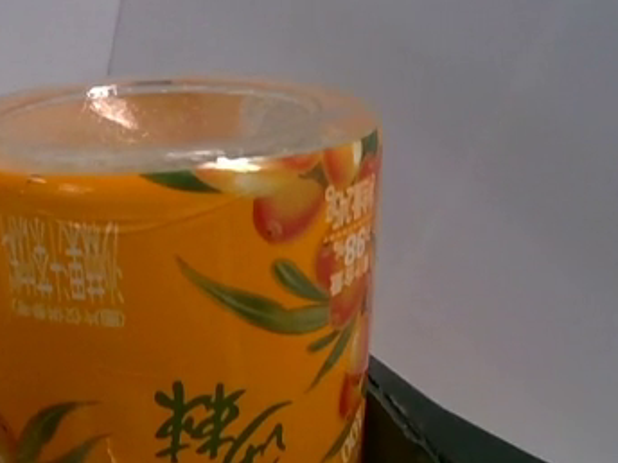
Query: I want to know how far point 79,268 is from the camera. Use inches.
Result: 2.9in.
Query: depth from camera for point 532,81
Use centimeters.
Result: 46.3cm.
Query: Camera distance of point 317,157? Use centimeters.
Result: 8.2cm.
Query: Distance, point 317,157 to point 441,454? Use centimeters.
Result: 4.0cm.
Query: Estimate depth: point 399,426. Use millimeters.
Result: 100mm.
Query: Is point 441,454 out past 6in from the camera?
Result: No.
